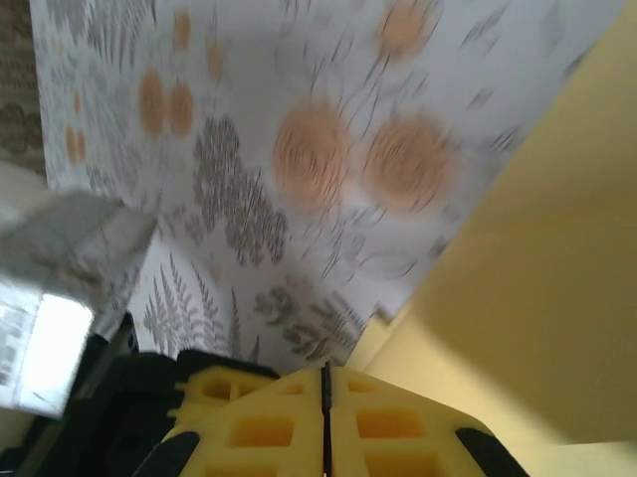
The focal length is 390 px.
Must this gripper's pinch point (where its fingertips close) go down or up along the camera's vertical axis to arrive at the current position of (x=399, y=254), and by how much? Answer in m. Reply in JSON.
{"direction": "up", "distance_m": 0.030}

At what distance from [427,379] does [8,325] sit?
0.107 meters

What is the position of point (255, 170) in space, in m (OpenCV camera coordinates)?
(-0.028, -0.029, 0.167)

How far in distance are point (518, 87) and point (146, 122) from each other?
0.224m

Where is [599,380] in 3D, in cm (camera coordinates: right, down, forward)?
(6.0, 3.1, 8.3)

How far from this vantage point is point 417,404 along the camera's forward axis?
7.0cm

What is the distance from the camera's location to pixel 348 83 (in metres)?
0.124

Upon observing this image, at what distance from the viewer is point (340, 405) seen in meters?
0.070

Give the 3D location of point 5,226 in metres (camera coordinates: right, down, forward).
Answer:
(-0.065, -0.002, 0.079)

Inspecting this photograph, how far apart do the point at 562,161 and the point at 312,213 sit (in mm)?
83

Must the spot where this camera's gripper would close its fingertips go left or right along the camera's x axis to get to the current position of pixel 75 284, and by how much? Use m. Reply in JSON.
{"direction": "left", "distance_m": 0.053}

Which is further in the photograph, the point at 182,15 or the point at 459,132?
the point at 182,15

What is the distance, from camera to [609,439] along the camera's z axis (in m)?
0.084

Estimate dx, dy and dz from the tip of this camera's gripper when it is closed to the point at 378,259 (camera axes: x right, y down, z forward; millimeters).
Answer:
(17, -29, 31)

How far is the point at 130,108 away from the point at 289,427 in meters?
0.259

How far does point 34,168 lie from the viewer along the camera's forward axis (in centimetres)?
53.9

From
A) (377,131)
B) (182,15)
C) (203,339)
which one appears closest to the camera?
(377,131)

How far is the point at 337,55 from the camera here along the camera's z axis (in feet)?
0.413

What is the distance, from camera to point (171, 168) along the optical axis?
227 mm

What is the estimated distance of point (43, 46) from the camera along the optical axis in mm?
423

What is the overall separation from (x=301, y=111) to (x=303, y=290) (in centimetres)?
6.8

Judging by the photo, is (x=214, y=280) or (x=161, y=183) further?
(x=161, y=183)

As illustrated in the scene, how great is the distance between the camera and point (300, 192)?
0.148 metres

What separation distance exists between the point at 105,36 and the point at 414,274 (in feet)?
0.967

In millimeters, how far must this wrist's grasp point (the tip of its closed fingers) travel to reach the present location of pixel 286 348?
77

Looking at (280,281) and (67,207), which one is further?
(280,281)

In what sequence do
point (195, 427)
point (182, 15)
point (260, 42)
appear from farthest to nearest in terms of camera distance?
point (182, 15)
point (260, 42)
point (195, 427)
